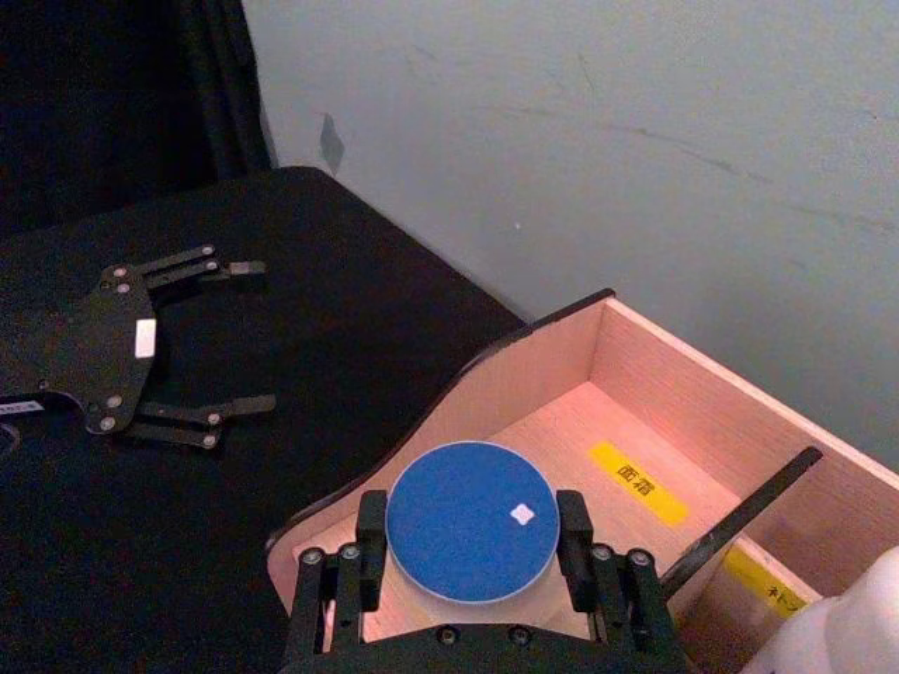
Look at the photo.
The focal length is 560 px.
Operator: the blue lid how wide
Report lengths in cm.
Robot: 5 centimetres
